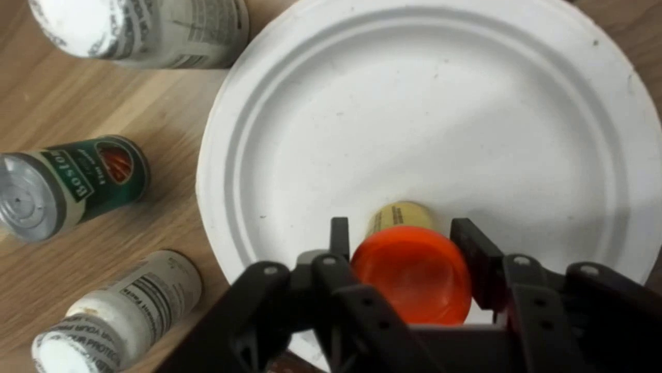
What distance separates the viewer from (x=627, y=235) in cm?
16.7

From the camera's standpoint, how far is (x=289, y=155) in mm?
200

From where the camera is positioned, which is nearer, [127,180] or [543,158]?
[543,158]

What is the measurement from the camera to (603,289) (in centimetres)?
10.8

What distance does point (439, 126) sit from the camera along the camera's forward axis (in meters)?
0.18

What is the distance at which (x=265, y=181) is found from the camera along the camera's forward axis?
204 mm

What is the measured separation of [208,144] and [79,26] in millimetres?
81

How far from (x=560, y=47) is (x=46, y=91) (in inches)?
11.33

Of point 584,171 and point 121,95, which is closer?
point 584,171

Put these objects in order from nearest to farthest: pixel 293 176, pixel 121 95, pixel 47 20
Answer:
pixel 47 20, pixel 293 176, pixel 121 95

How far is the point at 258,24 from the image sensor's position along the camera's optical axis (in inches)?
7.68

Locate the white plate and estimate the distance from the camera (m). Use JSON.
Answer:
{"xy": [424, 135], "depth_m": 0.188}

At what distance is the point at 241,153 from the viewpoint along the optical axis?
19.8 centimetres

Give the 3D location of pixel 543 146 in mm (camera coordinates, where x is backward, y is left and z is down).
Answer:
(-175, -97, -19)

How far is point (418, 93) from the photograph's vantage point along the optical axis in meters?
0.18

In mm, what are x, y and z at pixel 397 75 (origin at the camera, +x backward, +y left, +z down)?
(-182, -31, -54)

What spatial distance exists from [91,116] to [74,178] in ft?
0.22

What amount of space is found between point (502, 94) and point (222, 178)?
0.472ft
